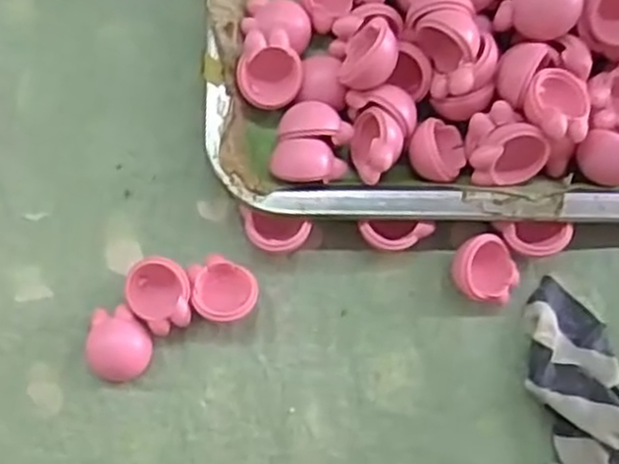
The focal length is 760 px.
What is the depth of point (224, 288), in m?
0.335
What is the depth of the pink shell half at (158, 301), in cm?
34.1
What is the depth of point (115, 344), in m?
0.338
